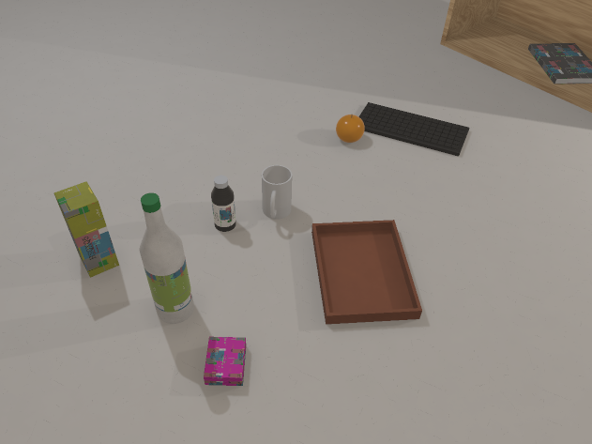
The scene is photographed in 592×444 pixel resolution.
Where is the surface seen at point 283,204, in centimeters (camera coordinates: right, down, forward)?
(-2.8, -4.1, 123.3)

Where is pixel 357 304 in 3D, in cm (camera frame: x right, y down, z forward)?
(12.7, 16.9, 108.7)

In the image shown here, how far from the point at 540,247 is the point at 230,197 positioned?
2.324 feet

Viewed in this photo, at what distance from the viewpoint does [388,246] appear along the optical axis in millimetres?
1204

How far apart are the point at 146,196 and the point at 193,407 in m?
0.379

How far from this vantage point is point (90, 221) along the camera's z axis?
103.0 cm

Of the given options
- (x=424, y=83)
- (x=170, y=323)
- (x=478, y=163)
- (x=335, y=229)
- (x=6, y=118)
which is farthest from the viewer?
(x=424, y=83)

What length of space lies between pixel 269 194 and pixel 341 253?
0.688 ft

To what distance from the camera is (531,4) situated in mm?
1906

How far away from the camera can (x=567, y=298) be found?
111.6cm

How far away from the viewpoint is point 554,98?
5.462 feet

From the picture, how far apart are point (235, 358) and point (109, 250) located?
0.368 meters

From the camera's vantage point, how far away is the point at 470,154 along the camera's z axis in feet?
4.775

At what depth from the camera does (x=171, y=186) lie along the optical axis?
1.335m

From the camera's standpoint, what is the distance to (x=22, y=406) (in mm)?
912

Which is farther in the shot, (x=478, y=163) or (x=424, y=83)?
(x=424, y=83)

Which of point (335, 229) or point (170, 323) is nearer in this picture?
point (170, 323)
